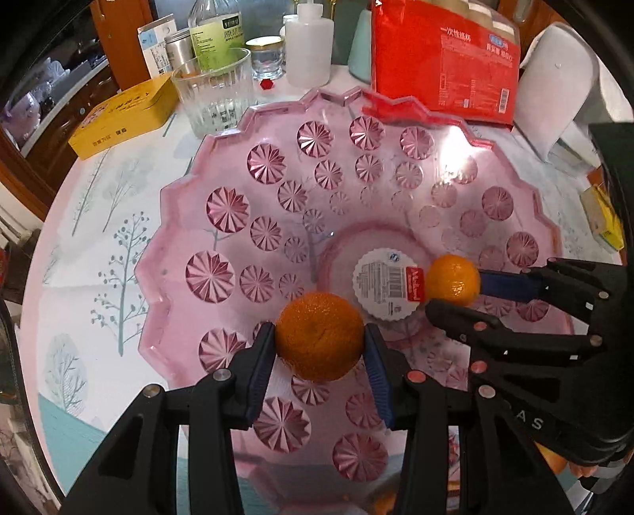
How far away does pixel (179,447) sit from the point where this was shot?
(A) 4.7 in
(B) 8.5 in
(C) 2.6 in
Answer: (A) 4.7 in
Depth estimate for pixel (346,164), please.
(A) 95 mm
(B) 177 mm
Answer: (B) 177 mm
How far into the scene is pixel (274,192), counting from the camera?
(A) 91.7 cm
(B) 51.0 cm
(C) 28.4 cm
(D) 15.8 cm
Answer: (D) 15.8 cm
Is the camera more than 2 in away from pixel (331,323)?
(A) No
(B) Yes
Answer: (B) Yes
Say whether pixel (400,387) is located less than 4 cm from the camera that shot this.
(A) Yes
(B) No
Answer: (B) No
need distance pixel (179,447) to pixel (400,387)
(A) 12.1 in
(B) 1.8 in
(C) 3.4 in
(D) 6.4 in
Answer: (D) 6.4 in
